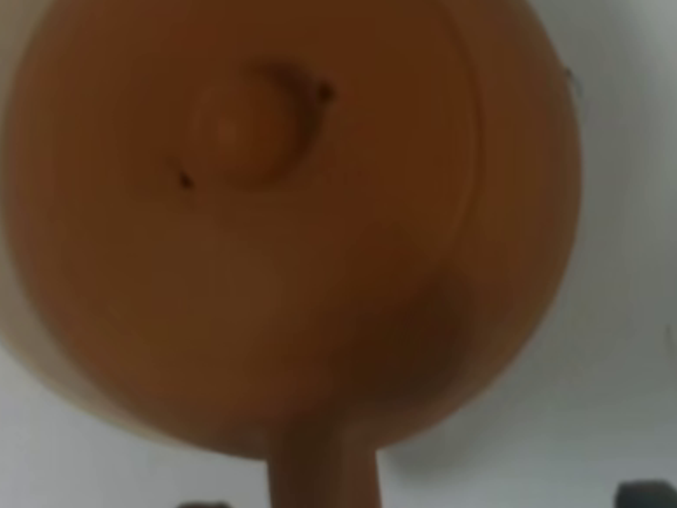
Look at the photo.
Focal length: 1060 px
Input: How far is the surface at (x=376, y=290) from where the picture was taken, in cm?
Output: ~15 centimeters
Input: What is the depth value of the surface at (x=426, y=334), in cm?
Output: ~15 centimeters
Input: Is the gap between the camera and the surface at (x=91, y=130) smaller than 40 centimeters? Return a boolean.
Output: True
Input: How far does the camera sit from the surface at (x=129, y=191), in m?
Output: ~0.15 meters
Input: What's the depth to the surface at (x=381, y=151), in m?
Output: ~0.15 meters
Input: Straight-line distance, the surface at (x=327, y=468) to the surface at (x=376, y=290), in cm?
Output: ~3 centimeters
